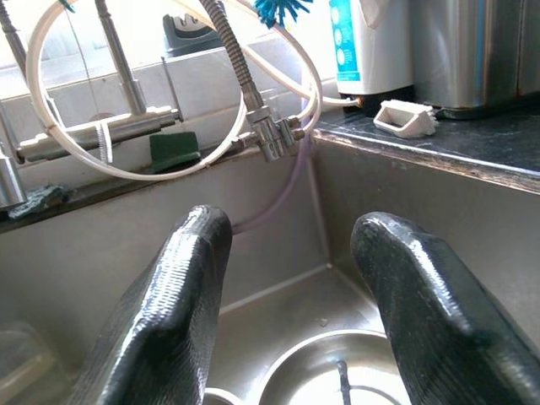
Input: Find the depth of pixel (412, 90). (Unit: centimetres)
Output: 40.7 cm.
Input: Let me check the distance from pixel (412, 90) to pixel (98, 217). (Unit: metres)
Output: 0.413 m.
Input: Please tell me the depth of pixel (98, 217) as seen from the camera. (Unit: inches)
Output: 16.2 in.
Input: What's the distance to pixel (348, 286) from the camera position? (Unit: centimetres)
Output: 49.7 cm.
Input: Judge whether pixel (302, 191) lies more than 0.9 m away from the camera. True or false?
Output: False.
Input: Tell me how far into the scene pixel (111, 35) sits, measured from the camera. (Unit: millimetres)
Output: 375 mm.
